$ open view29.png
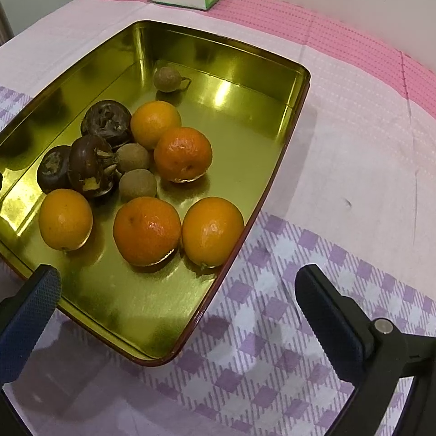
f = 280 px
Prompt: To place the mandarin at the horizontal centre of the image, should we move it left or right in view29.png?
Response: Right

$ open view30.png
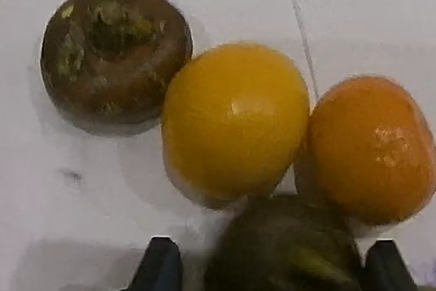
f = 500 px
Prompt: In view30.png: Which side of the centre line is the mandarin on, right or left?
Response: Right

